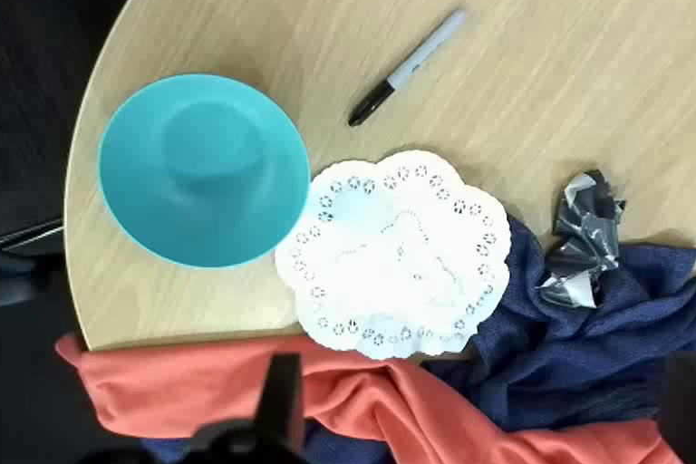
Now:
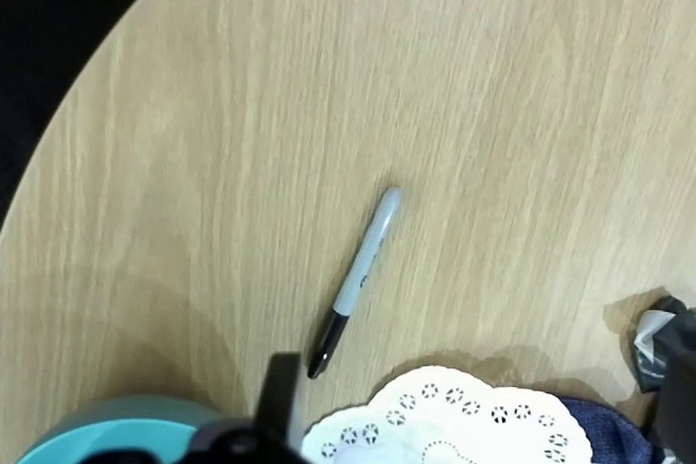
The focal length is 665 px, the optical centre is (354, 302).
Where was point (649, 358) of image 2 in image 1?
[569, 205]
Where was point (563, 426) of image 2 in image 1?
[497, 228]
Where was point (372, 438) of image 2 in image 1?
[368, 190]
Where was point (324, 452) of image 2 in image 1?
[332, 187]
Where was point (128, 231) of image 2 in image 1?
out of view
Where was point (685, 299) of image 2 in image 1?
[606, 176]
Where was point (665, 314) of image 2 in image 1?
[591, 180]
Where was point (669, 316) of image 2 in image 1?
[592, 183]
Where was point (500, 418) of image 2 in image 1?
[459, 209]
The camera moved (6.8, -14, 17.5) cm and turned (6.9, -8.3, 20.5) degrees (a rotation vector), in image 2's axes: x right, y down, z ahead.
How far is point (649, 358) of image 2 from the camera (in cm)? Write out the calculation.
Same point in image 1: (569, 205)
Lens distortion: small
Corrected for the turn = (569, 205) rotated by (-6.9, 8.3, -20.5) degrees = (638, 192)
Disparity in y = 192 - 358 = -166 px
Pixels from centre = 192 - 302 = -110 px
Depth = (focal length × move down - pixels from centre × move ahead) / disparity = (665 × (-14) - (-110) × 17.5) / (-166) = (-9310 - (-1925)) / (-166) = -7385 / (-166) = 44.5 cm
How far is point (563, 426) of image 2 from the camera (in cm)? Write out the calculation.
Same point in image 1: (497, 228)
Lens distortion: small
Corrected for the turn = (497, 228) rotated by (-6.9, 8.3, -20.5) degrees = (575, 241)
Disparity in y = 241 - 426 = -185 px
Pixels from centre = 241 - 302 = -61 px
Depth = (focal length × move down - pixels from centre × move ahead) / disparity = (665 × (-14) - (-61) × 17.5) / (-185) = (-9310 - (-1067.5)) / (-185) = -8242.5 / (-185) = 44.6 cm
